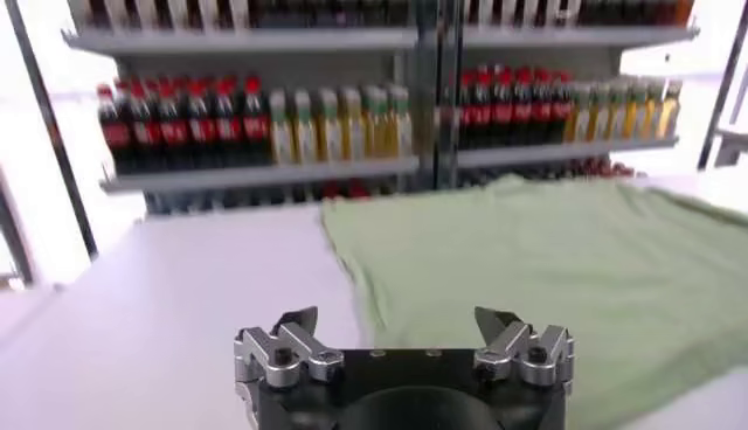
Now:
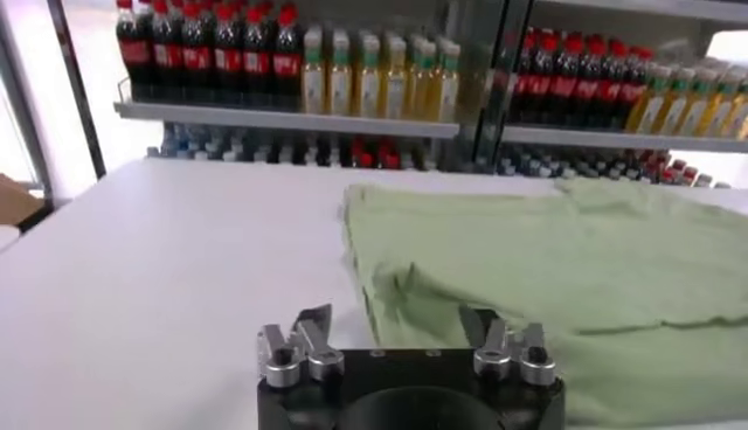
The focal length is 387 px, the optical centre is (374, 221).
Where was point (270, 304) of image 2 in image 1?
[278, 310]
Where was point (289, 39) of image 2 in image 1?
[256, 104]
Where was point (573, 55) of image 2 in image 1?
[506, 86]
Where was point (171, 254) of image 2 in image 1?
[189, 286]
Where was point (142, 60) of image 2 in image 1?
[124, 140]
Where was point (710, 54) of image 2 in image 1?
[622, 71]
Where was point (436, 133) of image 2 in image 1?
[399, 168]
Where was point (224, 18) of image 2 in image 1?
[196, 93]
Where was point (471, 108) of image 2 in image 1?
[426, 142]
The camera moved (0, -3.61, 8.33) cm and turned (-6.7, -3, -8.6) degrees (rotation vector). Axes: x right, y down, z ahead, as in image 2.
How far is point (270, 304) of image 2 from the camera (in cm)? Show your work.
Match in image 1: (278, 310)
Lens distortion: small
Without the rotation = (278, 310) rotated by (6.7, 3, 8.6) degrees = (292, 249)
Disparity in y = 249 − 304 = -55 px
Pixels from centre = 249 − 221 = 28 px
Depth = (focal length × move down − pixels from centre × move ahead) ÷ disparity = (387 × (-3.61) − 28 × 8.33) ÷ (-55) = (-1397.07 − 233.24) ÷ (-55) = -1630.31 ÷ (-55) = 29.6 cm
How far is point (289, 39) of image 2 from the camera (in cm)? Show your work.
Match in image 1: (256, 104)
Lens distortion: small
Without the rotation = (256, 104) rotated by (6.7, 3, 8.6) degrees = (296, 39)
Disparity in x = 296 − 289 = 7 px, too small to triangulate
Depth ≈ 94.1 cm
